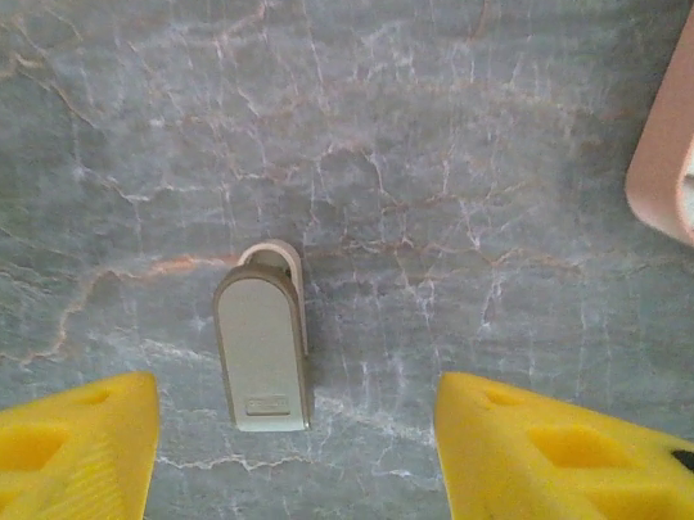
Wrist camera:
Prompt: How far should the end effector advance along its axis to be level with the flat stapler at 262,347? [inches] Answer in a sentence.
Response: In the gripper's forward direction, the gap from the tips to the flat stapler at 262,347 measures 2.3 inches.

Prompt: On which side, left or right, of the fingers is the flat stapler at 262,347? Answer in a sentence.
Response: In the photo, the flat stapler at 262,347 is found to the left of the gripper.

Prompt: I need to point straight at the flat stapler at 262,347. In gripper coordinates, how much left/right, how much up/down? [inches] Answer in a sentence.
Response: The sideways and vertical offset from the gripper's axis to the flat stapler at 262,347 is 0.4 inches to the left and 1.6 inches down.

